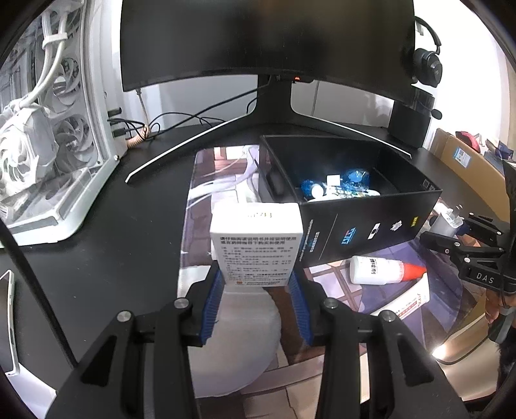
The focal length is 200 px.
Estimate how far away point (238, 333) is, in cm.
12.1
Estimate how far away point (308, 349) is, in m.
0.11
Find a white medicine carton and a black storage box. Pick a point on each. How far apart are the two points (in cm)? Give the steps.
White medicine carton: pixel (257, 240), depth ≈ 8.5 cm
Black storage box: pixel (371, 222), depth ≈ 13.9 cm
Offset across the image ≈ 9.1 cm
Depth offset = 13.9 - 8.5 = 5.4 cm
Straight-line distance = √(offset across the image² + depth offset²) = √(9.1² + 5.4²) = 10.6 cm
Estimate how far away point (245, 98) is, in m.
0.47
